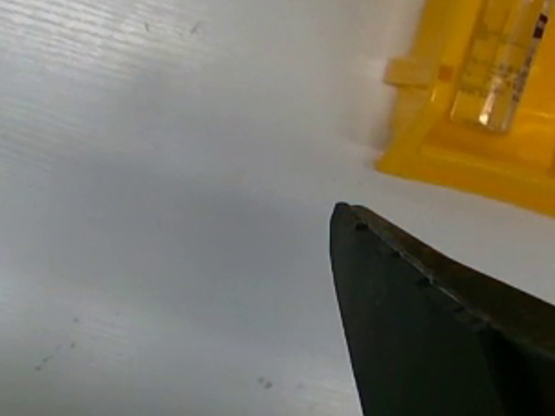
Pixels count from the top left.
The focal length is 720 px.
What's the camera's distance to pixel (277, 385)? Report lengths in centimeters. Round it.
Answer: 45
What distance separates pixel (72, 409) from pixel (68, 8)? Report lengths in centimeters. Round it.
Answer: 24
Of the two, pixel (416, 354) and pixel (68, 8), which one is farther back?
Answer: pixel (68, 8)
Guess how far pixel (206, 114) is from the lens. Report lengths in centimeters. Round it.
Answer: 41
From the camera's point of view, is pixel (72, 409) more than 100 cm away? (yes/no)
Answer: no
the depth at pixel (66, 303)? Report lengths in centimeters. Round it.
Answer: 41
distance from pixel (229, 226) to pixel (416, 354)? Report lengths in centimeters. Round it.
Answer: 32
Depth to pixel (229, 226), please. Report lengths in centimeters. Round it.
Answer: 42
